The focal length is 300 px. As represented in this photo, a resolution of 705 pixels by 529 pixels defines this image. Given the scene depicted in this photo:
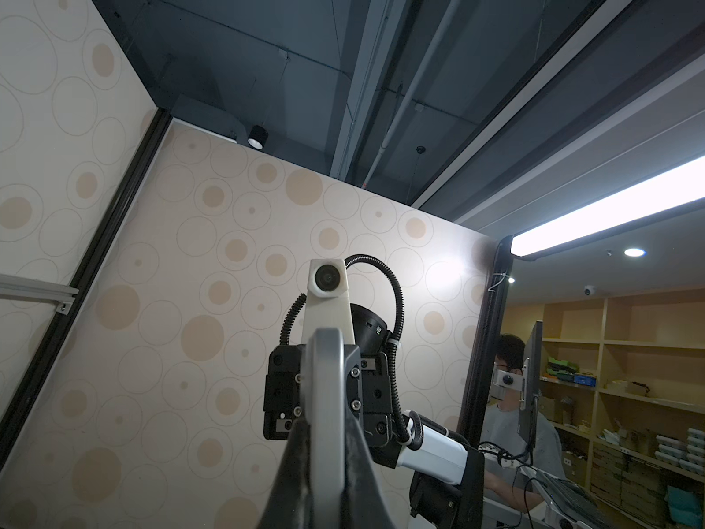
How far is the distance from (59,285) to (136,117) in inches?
16.40

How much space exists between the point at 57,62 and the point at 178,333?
0.551m

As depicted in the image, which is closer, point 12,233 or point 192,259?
point 12,233

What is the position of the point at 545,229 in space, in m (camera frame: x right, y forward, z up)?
(0.434, 0.724, 0.074)

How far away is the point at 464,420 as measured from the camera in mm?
764

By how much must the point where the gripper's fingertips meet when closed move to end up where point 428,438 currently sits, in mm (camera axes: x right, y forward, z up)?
(111, 319, -168)

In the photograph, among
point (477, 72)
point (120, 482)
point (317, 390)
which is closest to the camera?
point (317, 390)

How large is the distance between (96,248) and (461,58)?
242.5 cm

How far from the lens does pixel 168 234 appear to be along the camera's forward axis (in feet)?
2.397

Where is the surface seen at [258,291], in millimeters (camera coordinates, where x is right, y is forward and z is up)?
(-247, 747, -64)

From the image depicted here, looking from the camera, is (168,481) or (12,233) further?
(168,481)

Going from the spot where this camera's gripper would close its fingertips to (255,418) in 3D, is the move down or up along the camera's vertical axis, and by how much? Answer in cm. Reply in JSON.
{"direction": "down", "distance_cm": 29.6}

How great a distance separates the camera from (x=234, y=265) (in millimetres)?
746

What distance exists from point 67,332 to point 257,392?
0.475 m

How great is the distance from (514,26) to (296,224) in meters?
2.030

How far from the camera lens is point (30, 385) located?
0.594 meters

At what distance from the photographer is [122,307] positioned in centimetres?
68.0

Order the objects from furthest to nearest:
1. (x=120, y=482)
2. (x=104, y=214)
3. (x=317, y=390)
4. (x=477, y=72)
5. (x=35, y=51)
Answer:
1. (x=477, y=72)
2. (x=104, y=214)
3. (x=120, y=482)
4. (x=35, y=51)
5. (x=317, y=390)

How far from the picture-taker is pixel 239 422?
687 millimetres

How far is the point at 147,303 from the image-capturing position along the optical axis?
692mm

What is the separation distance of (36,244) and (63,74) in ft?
1.019

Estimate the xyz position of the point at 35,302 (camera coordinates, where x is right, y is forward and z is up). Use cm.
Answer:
(-68.2, 56.6, -7.5)

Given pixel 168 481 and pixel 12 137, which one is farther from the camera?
pixel 168 481

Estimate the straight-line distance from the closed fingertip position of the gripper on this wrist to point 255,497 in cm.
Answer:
76.1

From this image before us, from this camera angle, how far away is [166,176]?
75.6cm

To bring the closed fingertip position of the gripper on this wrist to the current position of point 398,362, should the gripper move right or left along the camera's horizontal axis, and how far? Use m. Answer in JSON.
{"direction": "right", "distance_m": 0.123}

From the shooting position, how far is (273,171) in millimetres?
802
